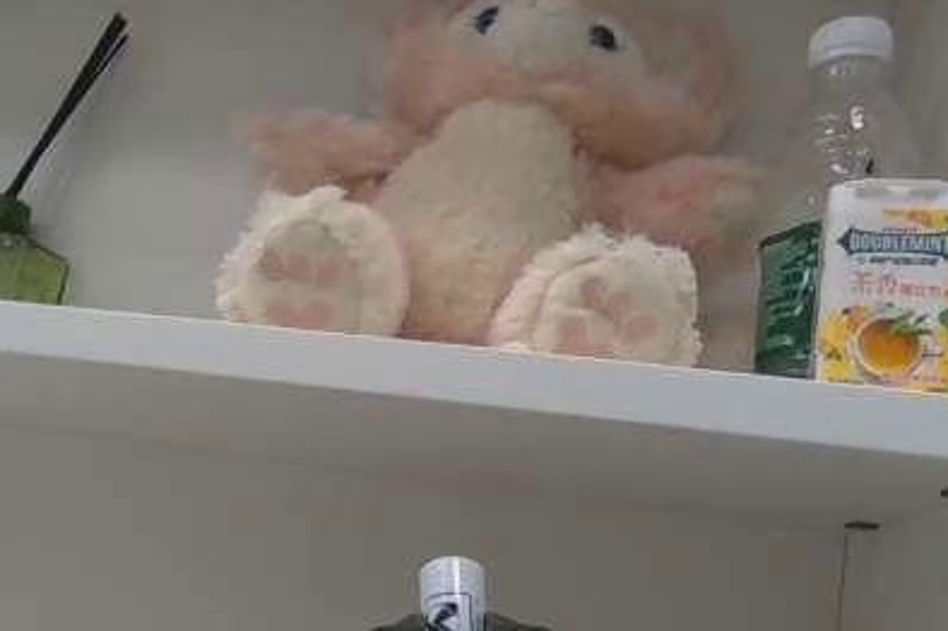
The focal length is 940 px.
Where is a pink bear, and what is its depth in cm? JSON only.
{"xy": [530, 203], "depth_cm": 41.4}
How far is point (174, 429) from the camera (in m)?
0.48
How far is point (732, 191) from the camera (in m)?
0.41
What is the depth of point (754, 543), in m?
0.48
